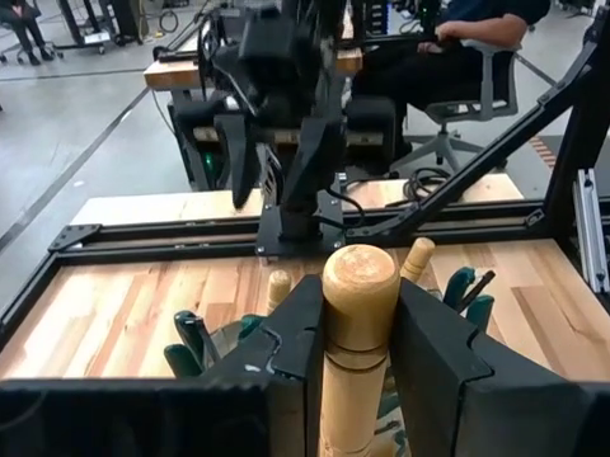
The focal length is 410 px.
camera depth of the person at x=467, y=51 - 1724 mm
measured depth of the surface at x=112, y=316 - 540 mm
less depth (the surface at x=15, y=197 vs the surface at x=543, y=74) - the surface at x=15, y=197
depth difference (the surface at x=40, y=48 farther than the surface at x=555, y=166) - 4365 mm
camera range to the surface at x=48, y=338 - 520 mm
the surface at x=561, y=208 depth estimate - 543 mm
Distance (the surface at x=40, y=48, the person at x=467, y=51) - 5121 mm
